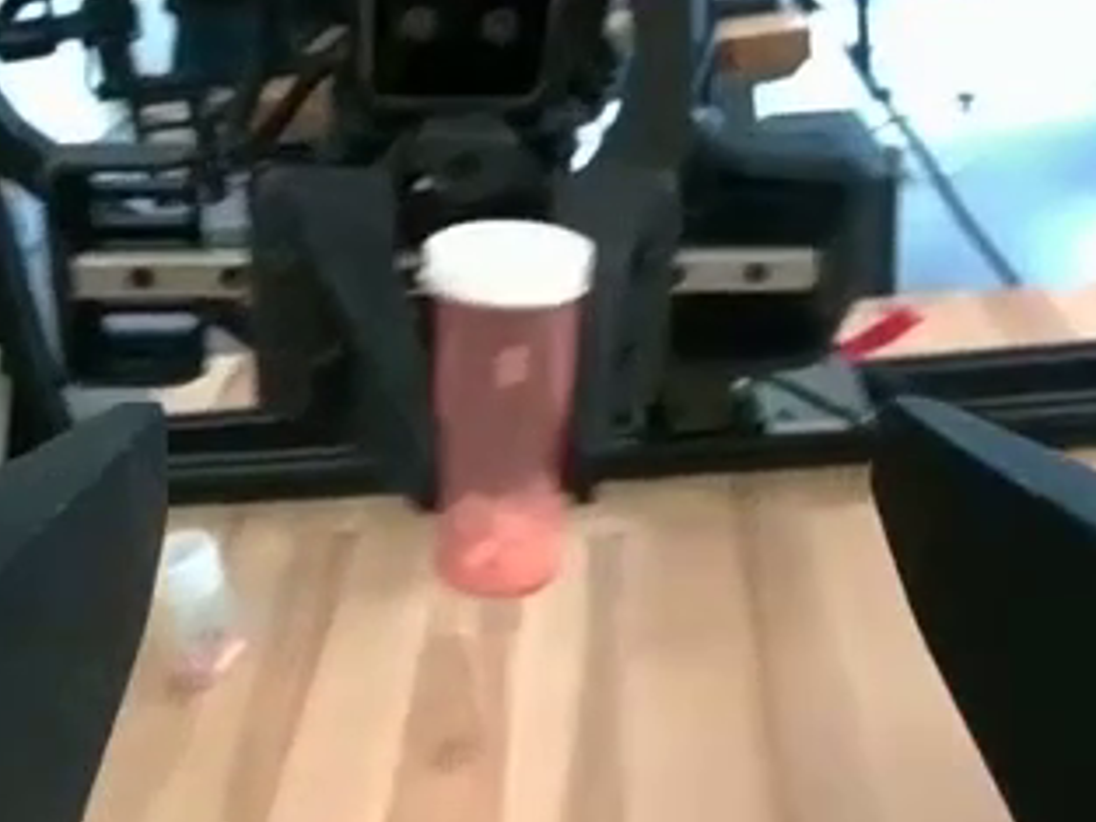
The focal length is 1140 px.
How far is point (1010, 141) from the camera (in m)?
3.269
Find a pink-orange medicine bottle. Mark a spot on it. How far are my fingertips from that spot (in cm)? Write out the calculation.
Where the fingertips would meet: pixel (550, 458), depth ≈ 10.9 cm
Pink-orange medicine bottle: pixel (505, 264), depth ≈ 18.3 cm
Forward = object depth − fingertip depth = 18.3 − 10.9 = 7.4 cm
Right of the fingertips ≈ 0.0 cm
Down from the fingertips ≈ -1.9 cm
Total distance = √(forward² + right² + down²) = √(7.4² + 0.0² + (-1.9)²) = 7.6 cm
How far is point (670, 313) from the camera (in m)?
0.279
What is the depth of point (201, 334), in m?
0.269
